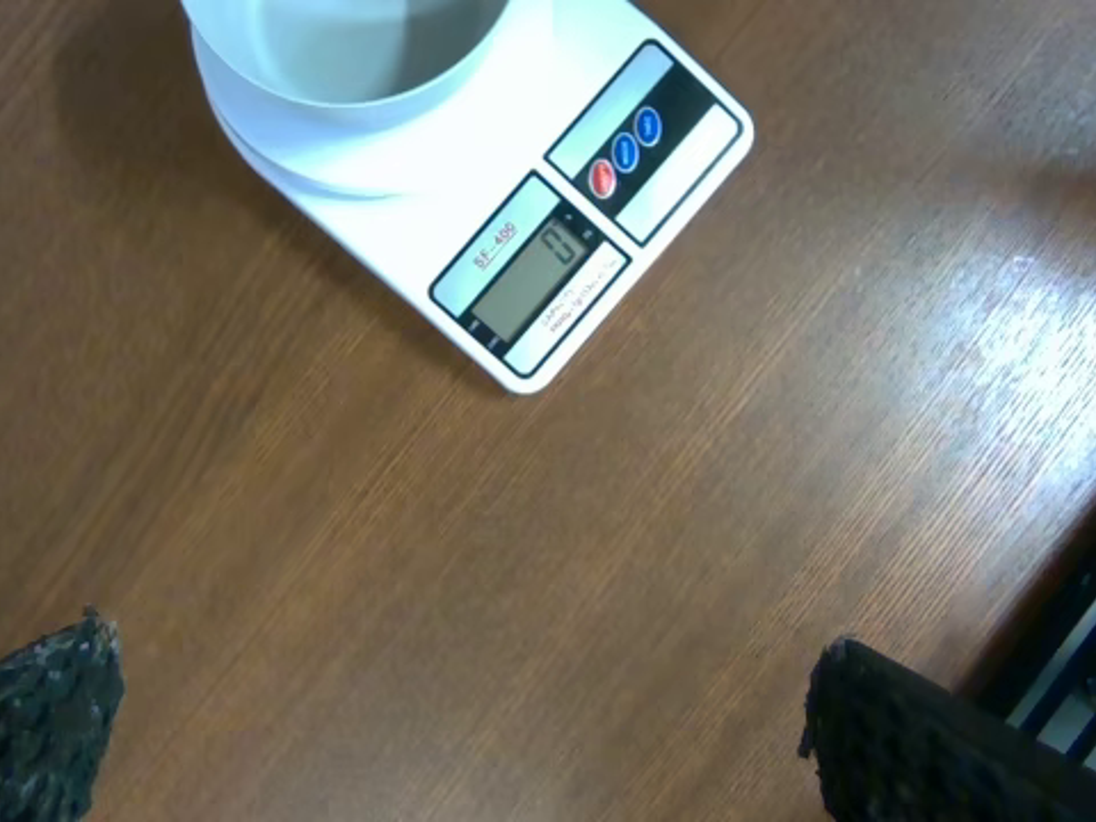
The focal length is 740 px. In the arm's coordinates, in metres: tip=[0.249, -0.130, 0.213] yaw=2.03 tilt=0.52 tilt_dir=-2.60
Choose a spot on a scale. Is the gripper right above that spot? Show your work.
Scale: at (512, 202)
Where the gripper would land: (497, 524)
Offset right in the image ≈ 0.005 m
Offset up in the image ≈ 0.132 m
Image right, in the arm's axes = (cos(yaw), sin(yaw)) = (cos(2.03), sin(2.03)) = (-0.443, 0.896)
Image up, in the arm's axes = (-sin(yaw), cos(yaw)) = (-0.896, -0.443)
Move = offset right × image right + offset up × image up = 0.005 × (-0.443, 0.896) + 0.132 × (-0.896, -0.443) = (-0.120, -0.054) m
Target = tip + move = (0.249, -0.130) + (-0.120, -0.054) = (0.129, -0.184) m
Distance to move = √((-0.120)² + (-0.054)²) = 0.132 m
Lined up (within 0.02 m)? 0.132 ≥ 0.02, so no
